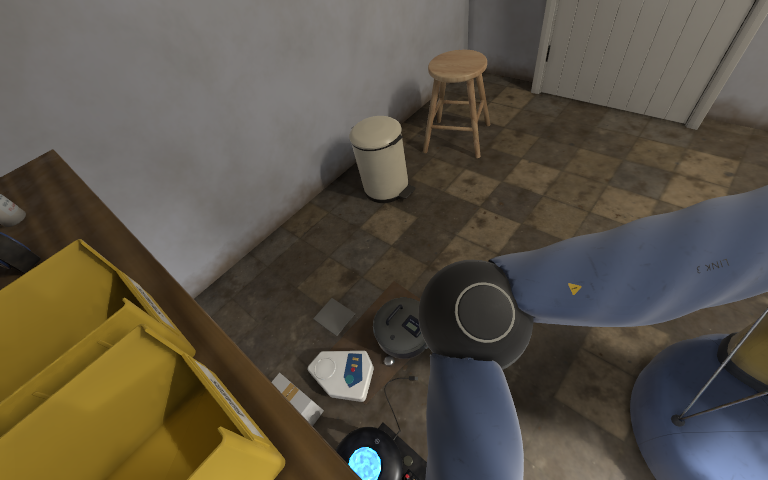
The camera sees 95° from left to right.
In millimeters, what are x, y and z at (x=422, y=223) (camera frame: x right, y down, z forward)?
(189, -81, 1724)

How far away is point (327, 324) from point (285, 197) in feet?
2.39

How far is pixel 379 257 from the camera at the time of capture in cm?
163.5

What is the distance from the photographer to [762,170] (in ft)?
5.24

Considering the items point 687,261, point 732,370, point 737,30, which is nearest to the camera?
point 687,261

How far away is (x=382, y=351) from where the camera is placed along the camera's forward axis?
1.35 meters

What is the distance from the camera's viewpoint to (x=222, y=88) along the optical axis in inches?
52.93

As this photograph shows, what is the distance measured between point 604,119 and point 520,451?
7.221 feet

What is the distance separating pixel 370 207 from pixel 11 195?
52.18 inches

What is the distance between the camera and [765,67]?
5.249ft

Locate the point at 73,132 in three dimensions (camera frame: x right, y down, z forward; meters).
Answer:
(-0.947, -0.328, 1.070)

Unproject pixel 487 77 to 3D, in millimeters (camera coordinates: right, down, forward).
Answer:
(732, -1149, 2479)

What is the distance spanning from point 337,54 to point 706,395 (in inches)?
72.61

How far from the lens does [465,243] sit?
160.7 centimetres

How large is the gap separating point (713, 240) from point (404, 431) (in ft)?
3.53

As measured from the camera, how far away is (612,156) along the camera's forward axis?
1.80m

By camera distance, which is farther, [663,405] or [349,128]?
[349,128]

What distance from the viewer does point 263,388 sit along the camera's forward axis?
0.39 m

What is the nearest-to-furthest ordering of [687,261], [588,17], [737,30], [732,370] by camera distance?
[687,261] < [732,370] < [737,30] < [588,17]

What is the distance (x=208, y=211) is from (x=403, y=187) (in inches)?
36.61

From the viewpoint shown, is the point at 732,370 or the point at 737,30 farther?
the point at 737,30

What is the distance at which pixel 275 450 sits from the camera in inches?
13.22

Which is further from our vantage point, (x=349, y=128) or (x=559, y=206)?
(x=349, y=128)
